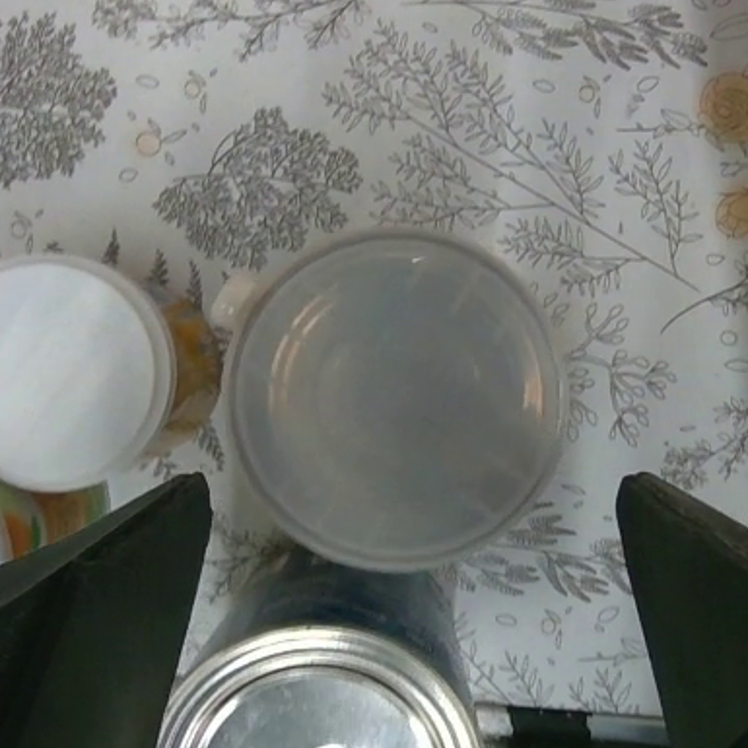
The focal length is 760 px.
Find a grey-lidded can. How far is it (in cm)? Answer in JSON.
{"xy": [327, 690], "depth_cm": 18.0}
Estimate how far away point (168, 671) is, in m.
0.127
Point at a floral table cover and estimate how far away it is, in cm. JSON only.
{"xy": [175, 102], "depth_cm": 27.9}
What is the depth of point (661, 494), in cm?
13.1
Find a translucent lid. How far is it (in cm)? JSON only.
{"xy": [397, 383], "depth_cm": 14.4}
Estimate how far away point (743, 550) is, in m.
0.102
